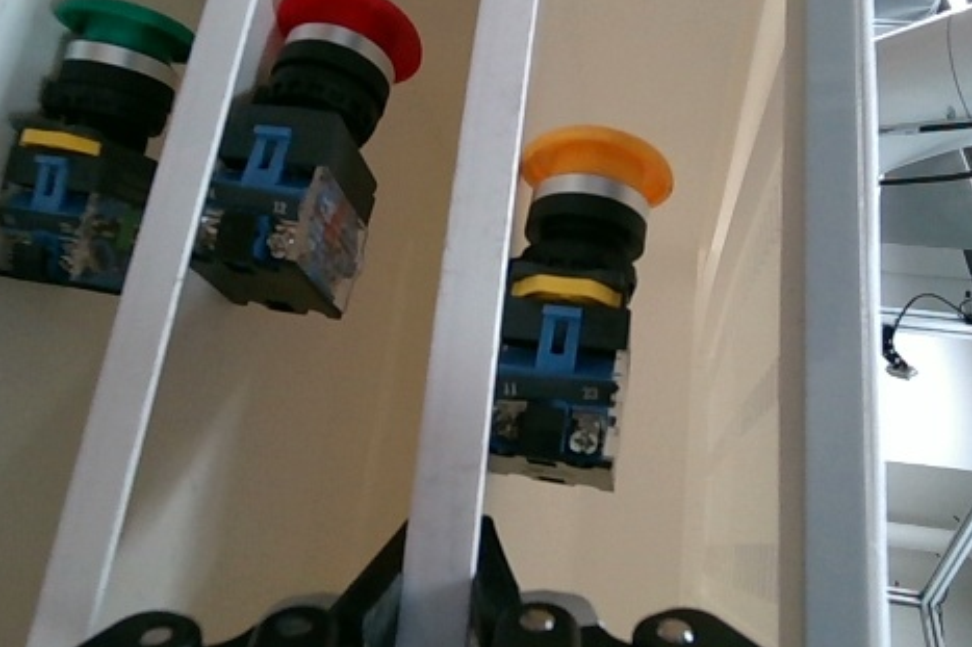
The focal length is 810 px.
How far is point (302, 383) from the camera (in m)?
0.207
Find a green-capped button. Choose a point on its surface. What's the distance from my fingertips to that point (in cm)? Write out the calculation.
Where the fingertips would meet: pixel (446, 561), depth: about 16.4 cm
Green-capped button: pixel (96, 154), depth: about 20.2 cm
Ahead = object depth - fingertip depth = 20.2 - 16.4 = 3.8 cm
Right of the fingertips: about -9.1 cm
Down from the fingertips: about -8.8 cm
Straight-line distance = sqrt(ahead^2 + right^2 + down^2) = sqrt(3.8^2 + (-9.1)^2 + (-8.8)^2) = 13.2 cm
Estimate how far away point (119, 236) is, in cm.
20.9
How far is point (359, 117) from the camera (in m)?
0.194
